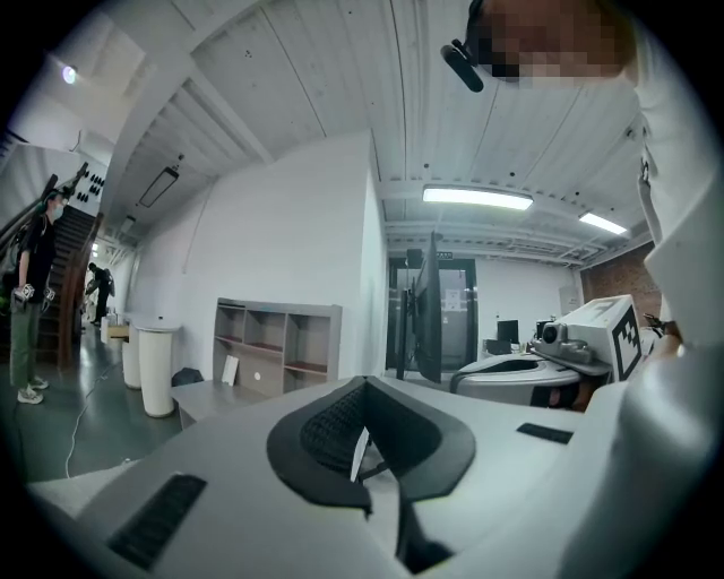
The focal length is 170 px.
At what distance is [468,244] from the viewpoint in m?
2.91

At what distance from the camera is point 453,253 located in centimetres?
302.5

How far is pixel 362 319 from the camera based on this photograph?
3.492ft

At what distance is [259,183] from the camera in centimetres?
137.0

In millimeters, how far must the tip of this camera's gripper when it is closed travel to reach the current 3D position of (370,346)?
1338

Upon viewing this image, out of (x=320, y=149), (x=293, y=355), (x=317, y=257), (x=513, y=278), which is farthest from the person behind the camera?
(x=513, y=278)

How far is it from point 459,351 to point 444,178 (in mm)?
2865

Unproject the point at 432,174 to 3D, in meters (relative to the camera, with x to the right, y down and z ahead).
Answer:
(0.821, -1.354, 1.680)

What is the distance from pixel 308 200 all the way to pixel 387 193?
1.11m

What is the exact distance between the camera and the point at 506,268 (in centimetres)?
286.1

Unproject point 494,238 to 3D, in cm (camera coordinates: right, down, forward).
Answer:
(236.9, -94.1, 252.5)

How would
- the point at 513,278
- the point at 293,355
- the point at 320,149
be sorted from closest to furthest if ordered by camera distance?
1. the point at 293,355
2. the point at 320,149
3. the point at 513,278

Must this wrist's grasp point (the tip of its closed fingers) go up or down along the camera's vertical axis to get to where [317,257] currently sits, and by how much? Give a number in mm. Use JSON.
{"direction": "up", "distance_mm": 265}

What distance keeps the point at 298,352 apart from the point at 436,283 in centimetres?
85.1

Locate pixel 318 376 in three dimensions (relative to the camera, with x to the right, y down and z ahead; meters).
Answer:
(-0.247, 0.483, 0.886)

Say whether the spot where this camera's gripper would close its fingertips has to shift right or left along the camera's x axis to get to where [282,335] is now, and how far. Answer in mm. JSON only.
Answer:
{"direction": "left", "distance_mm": 508}

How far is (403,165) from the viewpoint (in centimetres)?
161.9

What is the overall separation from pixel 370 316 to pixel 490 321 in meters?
2.79

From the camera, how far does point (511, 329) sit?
6.858ft

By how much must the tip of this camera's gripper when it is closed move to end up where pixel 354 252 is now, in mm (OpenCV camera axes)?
(-53, -280, 893)

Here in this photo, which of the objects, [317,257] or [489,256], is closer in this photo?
[317,257]

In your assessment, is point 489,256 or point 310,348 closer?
point 310,348

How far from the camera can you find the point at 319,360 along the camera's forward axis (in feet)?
3.01

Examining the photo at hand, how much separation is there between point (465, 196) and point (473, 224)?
1.21m

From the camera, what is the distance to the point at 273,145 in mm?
1350

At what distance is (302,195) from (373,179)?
0.67m
